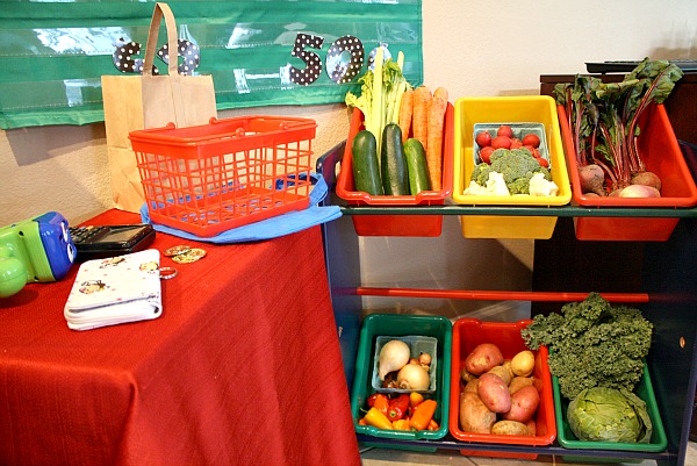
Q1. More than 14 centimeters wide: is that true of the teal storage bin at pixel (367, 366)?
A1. yes

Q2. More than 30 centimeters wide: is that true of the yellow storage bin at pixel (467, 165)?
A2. no

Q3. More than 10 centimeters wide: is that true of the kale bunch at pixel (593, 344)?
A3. yes

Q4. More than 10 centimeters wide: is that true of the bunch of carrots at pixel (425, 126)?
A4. no

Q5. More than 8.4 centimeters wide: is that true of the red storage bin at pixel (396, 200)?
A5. yes

